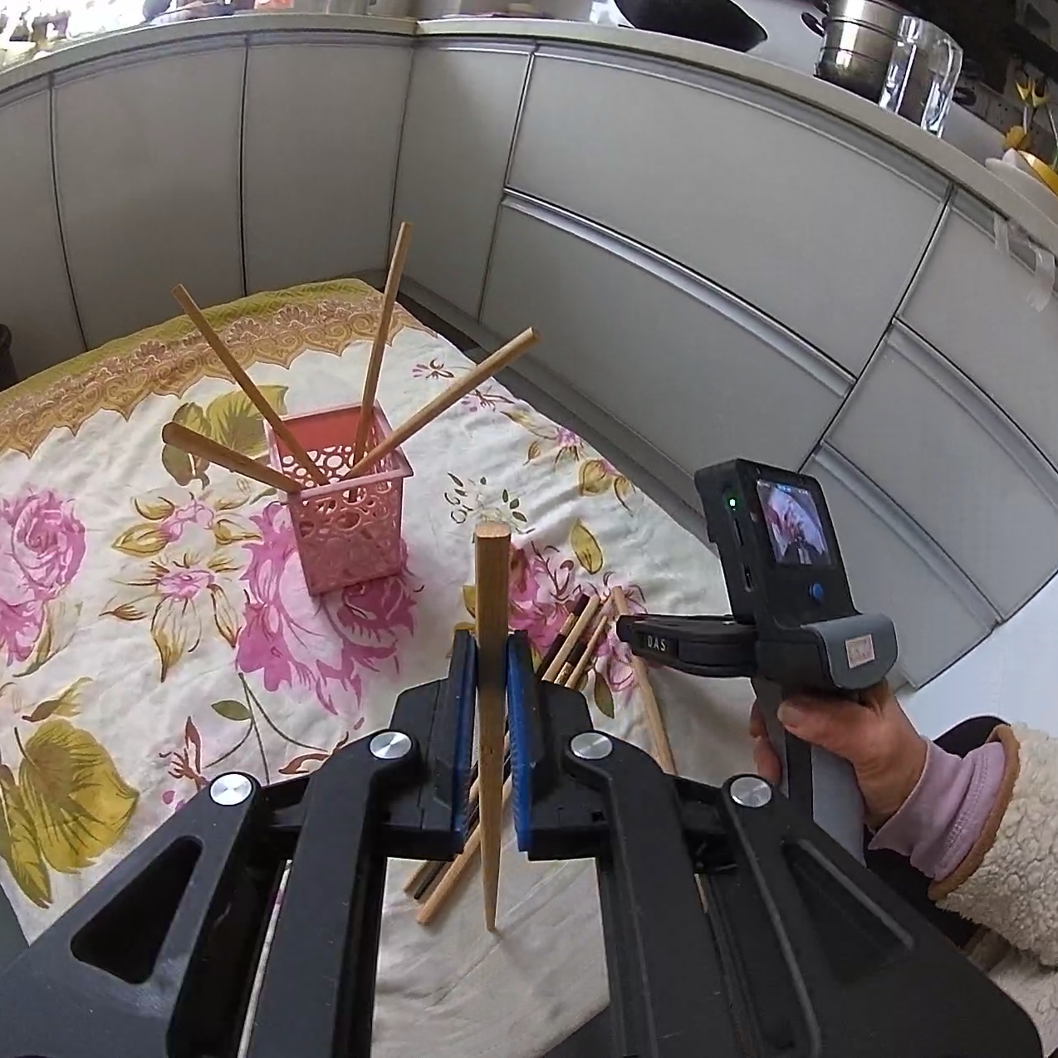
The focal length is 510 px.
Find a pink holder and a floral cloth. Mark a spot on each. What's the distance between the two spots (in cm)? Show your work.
Pink holder: at (350, 523), depth ≈ 30.1 cm
Floral cloth: at (132, 636), depth ≈ 28.0 cm
Offset across the image ≈ 17.8 cm
Depth offset = 30.1 - 28.0 = 2.1 cm
Total distance = sqrt(offset across the image^2 + depth offset^2) = sqrt(17.8^2 + 2.1^2) = 17.9 cm
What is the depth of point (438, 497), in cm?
41.7
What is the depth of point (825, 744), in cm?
15.8
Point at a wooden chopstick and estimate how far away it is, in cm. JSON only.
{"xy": [193, 310], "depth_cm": 24.6}
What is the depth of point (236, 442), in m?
0.41
